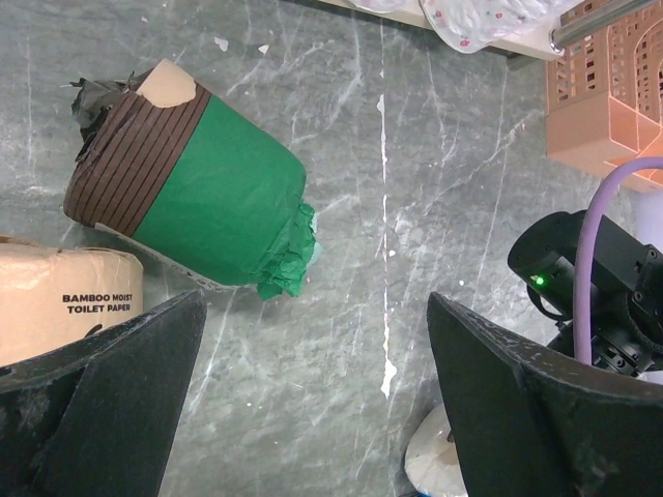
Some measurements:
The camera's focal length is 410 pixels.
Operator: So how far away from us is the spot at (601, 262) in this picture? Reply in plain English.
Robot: 25.6 cm.
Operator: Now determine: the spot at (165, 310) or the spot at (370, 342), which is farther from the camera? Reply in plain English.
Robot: The spot at (370, 342) is farther.
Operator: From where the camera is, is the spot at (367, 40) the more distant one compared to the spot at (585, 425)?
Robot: Yep.
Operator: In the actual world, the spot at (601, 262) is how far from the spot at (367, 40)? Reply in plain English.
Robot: Just about 33.1 cm.
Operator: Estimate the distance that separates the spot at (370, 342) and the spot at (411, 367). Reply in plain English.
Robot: Best guess: 6.3 cm.
